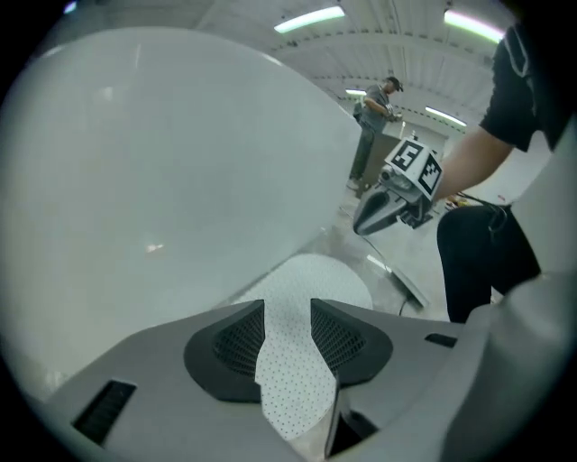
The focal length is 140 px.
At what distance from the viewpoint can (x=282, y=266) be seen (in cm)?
54.2

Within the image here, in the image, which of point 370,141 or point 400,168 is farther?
point 370,141

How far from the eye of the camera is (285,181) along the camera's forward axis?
373 mm

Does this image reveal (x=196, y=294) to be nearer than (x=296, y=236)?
Yes

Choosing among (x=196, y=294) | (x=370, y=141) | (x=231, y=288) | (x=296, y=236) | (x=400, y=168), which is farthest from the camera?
(x=370, y=141)

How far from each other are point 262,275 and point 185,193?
1.256ft

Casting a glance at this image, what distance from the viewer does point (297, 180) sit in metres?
0.411

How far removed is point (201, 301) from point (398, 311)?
2.243 ft

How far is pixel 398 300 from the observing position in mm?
444

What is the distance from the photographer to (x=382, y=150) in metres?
1.173

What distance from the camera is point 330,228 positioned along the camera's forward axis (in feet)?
2.833

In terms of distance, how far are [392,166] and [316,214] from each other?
0.431 m

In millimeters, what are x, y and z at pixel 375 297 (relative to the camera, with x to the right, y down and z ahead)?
(348, 262, 462)

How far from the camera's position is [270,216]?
1.287 ft

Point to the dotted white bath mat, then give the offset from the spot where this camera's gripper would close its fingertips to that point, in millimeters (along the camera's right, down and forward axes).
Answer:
[311, 281], offset (81, 136, 393)

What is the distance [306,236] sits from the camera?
0.639m

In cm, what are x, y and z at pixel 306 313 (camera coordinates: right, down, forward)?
(5.7, 26.1, 39.7)

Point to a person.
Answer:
[371,125]

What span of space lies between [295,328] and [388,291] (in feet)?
1.413
